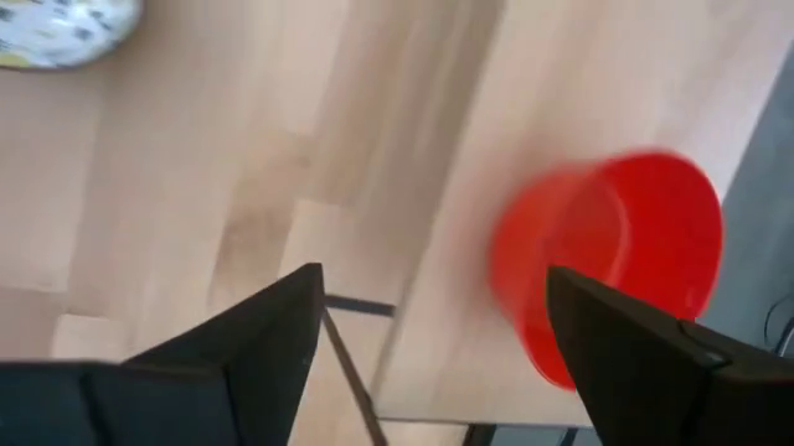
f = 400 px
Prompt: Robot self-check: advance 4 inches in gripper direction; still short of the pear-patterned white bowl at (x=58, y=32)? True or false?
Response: true

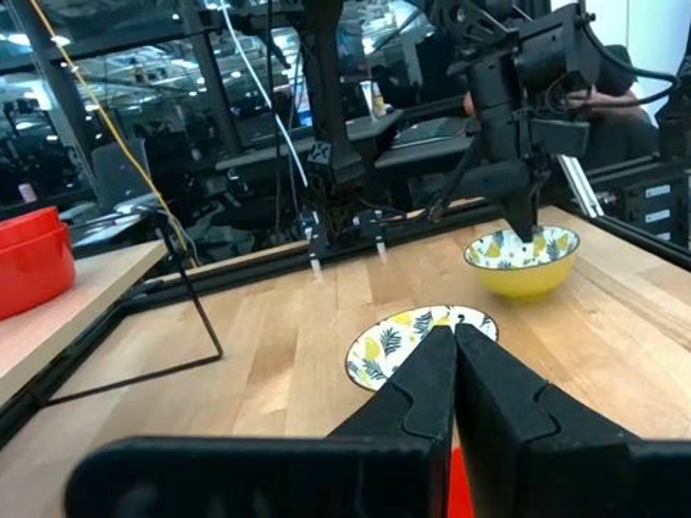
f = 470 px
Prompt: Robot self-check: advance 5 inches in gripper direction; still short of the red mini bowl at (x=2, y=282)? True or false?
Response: true

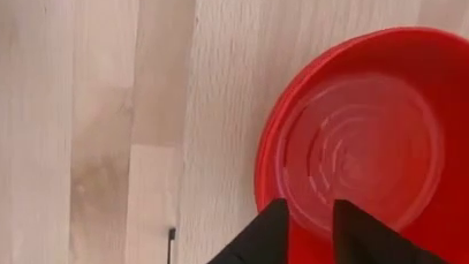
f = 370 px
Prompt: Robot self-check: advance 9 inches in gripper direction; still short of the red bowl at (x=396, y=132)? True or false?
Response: false

